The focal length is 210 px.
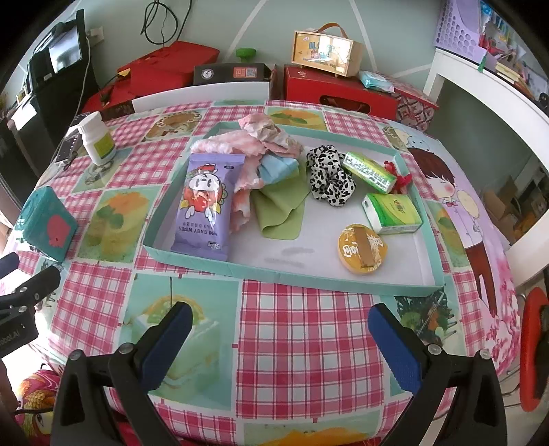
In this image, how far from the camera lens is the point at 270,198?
0.22 metres

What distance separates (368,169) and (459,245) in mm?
175

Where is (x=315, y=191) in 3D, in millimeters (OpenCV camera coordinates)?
(41, -56, 230)

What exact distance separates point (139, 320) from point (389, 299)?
239mm

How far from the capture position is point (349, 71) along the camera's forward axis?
450 mm

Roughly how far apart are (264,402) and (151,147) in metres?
0.40

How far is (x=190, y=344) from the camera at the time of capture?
5.84 inches

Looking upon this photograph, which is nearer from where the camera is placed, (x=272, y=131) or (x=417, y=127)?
(x=272, y=131)

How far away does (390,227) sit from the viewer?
7.99 inches

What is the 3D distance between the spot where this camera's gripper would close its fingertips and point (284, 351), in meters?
0.06

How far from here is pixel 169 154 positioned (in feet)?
0.94

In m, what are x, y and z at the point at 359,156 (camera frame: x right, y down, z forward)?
(0.094, -0.099, 0.218)

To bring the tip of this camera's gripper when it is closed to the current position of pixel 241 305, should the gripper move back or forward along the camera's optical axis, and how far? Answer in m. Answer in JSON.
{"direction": "forward", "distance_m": 0.043}

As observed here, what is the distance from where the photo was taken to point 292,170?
210 mm

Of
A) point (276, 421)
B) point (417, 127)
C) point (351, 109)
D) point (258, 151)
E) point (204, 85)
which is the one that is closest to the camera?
point (276, 421)

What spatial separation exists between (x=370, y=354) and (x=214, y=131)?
34.1 cm

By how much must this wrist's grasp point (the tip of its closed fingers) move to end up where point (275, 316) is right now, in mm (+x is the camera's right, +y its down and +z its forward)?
(-4, 25, 39)

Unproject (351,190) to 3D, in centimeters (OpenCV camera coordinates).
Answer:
(8.2, -5.7, 22.1)

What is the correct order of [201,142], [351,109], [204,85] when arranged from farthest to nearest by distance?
[351,109] → [204,85] → [201,142]

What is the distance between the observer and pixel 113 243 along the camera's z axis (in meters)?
0.20

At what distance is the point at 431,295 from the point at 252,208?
0.722 feet

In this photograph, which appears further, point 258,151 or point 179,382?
point 258,151

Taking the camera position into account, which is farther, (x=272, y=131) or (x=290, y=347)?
(x=272, y=131)

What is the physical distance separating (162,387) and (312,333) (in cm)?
13.6

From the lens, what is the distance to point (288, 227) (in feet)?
0.70

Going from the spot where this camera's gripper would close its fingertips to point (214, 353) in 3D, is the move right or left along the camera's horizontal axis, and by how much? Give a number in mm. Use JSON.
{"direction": "left", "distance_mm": 52}

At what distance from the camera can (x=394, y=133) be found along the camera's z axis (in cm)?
36.9
